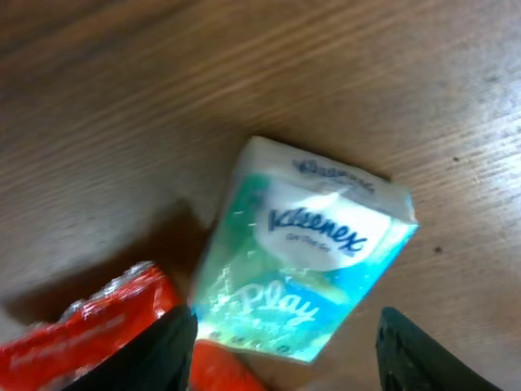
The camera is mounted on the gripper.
How much should the hand move in the plane perpendicular to the gripper's axis to point right at the packet @ x=316, y=227? A rough figure will do. Answer: 0.01 m to the right and 0.02 m up should do it.
